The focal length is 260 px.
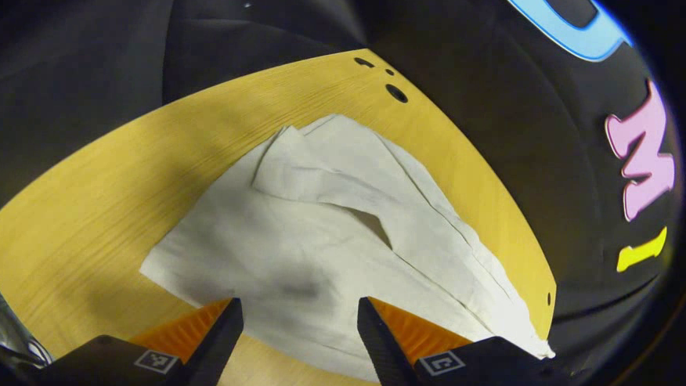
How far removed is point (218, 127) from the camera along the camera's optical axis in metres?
0.200

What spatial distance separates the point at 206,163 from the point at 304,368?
196 mm

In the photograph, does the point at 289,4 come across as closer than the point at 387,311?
No

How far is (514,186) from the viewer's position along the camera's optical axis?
0.521 metres

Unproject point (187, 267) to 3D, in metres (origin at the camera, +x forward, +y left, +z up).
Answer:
(0.132, 0.098, -0.056)

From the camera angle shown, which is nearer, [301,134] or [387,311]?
[387,311]

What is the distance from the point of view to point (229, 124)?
20.7cm

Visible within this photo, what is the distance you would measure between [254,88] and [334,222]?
0.623ft

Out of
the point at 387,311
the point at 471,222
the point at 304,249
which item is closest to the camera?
the point at 387,311

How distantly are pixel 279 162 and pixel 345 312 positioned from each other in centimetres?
14.8

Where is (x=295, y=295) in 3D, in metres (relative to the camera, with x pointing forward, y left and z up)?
(0.161, 0.031, -0.082)

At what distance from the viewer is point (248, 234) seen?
0.540ft

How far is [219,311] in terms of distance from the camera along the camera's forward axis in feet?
0.356

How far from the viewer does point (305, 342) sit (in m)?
0.147

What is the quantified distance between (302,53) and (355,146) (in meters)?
0.408

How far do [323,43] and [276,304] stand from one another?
0.596 m

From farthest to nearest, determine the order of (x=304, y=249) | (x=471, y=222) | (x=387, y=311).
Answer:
1. (x=471, y=222)
2. (x=304, y=249)
3. (x=387, y=311)

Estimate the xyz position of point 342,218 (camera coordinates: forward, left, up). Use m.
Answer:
(0.210, 0.000, -0.025)

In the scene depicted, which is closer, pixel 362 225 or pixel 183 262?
pixel 183 262

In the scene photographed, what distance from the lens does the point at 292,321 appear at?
151mm

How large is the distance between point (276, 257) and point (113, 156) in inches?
6.28

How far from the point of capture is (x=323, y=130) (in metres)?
0.259

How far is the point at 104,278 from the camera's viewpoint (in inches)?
3.77
